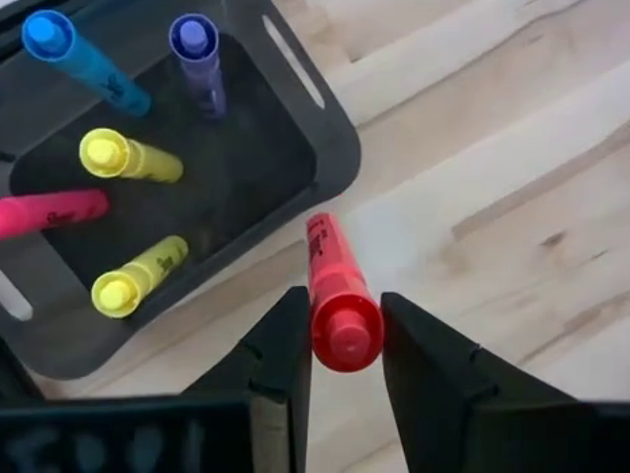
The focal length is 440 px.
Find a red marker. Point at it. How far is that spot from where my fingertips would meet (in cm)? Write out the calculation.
Where the fingertips would meet: at (352, 310), depth ≈ 11.0 cm
Red marker: at (336, 290), depth ≈ 10.1 cm
Forward = object depth − fingertip depth = 10.1 − 11.0 = -0.9 cm
Right of the fingertips ≈ -0.4 cm
Down from the fingertips ≈ -0.6 cm
Distance = √(forward² + right² + down²) = √((-0.9)² + (-0.4)² + (-0.6)²) = 1.2 cm
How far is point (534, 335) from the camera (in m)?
0.33
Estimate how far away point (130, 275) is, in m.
0.18
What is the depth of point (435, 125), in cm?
30.6
